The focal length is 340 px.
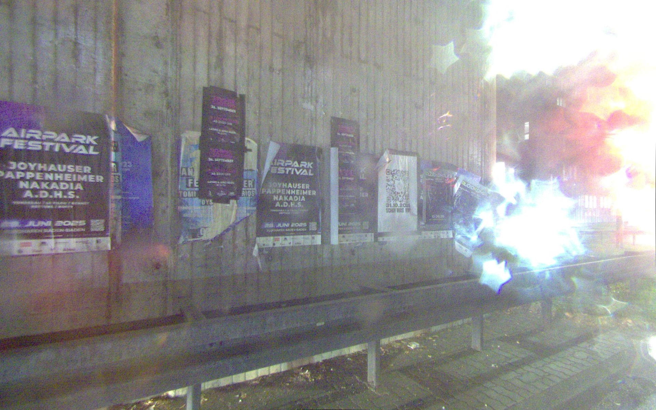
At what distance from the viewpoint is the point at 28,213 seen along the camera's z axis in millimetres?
1947

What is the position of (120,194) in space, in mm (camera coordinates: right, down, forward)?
(-1407, -85, 2259)

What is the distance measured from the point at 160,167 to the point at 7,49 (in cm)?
98

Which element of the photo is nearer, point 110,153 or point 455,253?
point 110,153

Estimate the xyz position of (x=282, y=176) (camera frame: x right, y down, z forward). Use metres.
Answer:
(-0.41, -0.25, 2.83)

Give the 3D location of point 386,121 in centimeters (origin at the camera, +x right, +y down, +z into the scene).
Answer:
(57, -85, 344)

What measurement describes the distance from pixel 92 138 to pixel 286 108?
1398 millimetres

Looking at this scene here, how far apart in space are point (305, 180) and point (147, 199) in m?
1.22

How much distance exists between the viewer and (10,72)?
191 cm

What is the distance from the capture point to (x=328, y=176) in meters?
3.04

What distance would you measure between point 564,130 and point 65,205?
56874 millimetres

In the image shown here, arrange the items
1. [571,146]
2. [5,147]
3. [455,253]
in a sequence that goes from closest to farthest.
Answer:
[5,147] < [455,253] < [571,146]

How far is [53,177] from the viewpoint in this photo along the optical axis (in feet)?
6.63

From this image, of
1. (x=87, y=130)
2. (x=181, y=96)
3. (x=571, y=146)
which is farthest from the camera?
(x=571, y=146)

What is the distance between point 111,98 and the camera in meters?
2.18

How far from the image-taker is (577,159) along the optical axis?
48715 mm

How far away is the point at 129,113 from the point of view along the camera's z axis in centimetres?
227

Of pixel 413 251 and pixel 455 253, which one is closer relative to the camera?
pixel 413 251

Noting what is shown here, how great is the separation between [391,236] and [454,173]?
1106 millimetres

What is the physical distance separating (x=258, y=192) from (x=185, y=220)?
0.59 metres

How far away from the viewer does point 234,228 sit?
258 centimetres

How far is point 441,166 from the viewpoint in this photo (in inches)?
152

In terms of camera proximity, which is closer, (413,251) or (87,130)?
(87,130)
